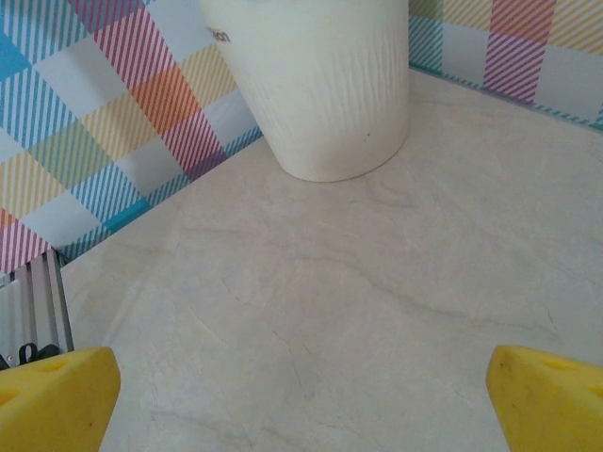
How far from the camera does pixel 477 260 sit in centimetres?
40.4

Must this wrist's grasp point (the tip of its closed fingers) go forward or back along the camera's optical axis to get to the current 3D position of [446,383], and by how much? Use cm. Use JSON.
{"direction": "forward", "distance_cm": 24.3}

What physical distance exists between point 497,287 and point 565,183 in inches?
6.67

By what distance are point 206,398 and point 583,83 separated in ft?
1.977

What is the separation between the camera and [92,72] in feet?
1.758

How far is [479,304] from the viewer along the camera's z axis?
0.373 meters

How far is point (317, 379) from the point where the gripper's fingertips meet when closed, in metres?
0.303

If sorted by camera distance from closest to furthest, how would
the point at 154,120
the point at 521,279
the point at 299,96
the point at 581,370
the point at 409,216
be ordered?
the point at 581,370 < the point at 521,279 < the point at 299,96 < the point at 409,216 < the point at 154,120

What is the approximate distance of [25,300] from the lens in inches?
22.60

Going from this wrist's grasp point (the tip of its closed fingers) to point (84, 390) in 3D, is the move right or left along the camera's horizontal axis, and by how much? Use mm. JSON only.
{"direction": "left", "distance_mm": 48}

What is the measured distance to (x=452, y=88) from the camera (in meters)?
0.609

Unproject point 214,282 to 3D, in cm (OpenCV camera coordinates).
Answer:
(-11.0, 7.4, 49.0)

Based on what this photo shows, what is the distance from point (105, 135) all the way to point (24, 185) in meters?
0.144

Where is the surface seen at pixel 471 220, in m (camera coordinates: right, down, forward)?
(0.207, -0.008, 0.438)

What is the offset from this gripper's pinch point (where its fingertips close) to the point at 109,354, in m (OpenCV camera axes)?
(-0.047, -0.004, -0.004)

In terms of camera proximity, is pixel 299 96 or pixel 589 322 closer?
pixel 589 322

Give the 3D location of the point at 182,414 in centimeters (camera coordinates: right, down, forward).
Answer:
(-12.1, 19.8, 38.8)

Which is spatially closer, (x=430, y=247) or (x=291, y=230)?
(x=430, y=247)

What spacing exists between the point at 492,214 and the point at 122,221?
0.614 meters

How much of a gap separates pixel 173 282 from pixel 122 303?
0.078m

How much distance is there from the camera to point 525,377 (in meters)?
0.079

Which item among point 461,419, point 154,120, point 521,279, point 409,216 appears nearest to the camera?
point 461,419

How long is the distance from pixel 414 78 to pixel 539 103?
0.676 feet

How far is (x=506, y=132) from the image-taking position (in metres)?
0.513

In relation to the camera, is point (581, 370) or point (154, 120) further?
point (154, 120)

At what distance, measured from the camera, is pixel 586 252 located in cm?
37.5

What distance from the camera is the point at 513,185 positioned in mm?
452
